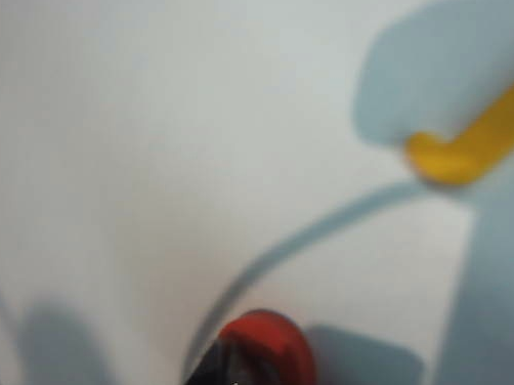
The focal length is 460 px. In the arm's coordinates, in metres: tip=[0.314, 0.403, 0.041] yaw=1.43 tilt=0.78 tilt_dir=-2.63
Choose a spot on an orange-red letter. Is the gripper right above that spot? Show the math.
Orange-red letter: pixel (279, 354)
Where the gripper would land: (232, 352)
Gap right in the image ≈ 0.012 m
Gap up in the image ≈ 0.002 m
Image right, in the arm's axes = (cos(yaw), sin(yaw)) = (cos(1.43), sin(1.43)) = (0.140, 0.990)
Image up, in the arm's axes = (-sin(yaw), cos(yaw)) = (-0.990, 0.140)
Move = gap right × image right + gap up × image up = 0.012 × (0.140, 0.990) + 0.002 × (-0.990, 0.140) = (0.000, 0.012) m
New position = tip + move = (0.314, 0.403) + (0.000, 0.012) = (0.314, 0.415) m
Distance to move = √(0.000² + 0.012²) = 0.012 m
Lined up (within 0.02 m)? 0.012 < 0.02, so yes
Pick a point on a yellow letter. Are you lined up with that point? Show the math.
Yellow letter: pixel (504, 126)
Where the gripper would land: (232, 352)
Gap right in the image ≈ 0.051 m
Gap up in the image ≈ 0.045 m
Image right, in the arm's axes = (cos(yaw), sin(yaw)) = (cos(1.43), sin(1.43)) = (0.140, 0.990)
Image up, in the arm's axes = (-sin(yaw), cos(yaw)) = (-0.990, 0.140)
Move = gap right × image right + gap up × image up = 0.051 × (0.140, 0.990) + 0.045 × (-0.990, 0.140) = (-0.037, 0.057) m
New position = tip + move = (0.314, 0.403) + (-0.037, 0.057) = (0.277, 0.460) m
Distance to move = √((-0.037)² + 0.057²) = 0.068 m
Lined up (within 0.02 m)? 0.068 ≥ 0.02, so no
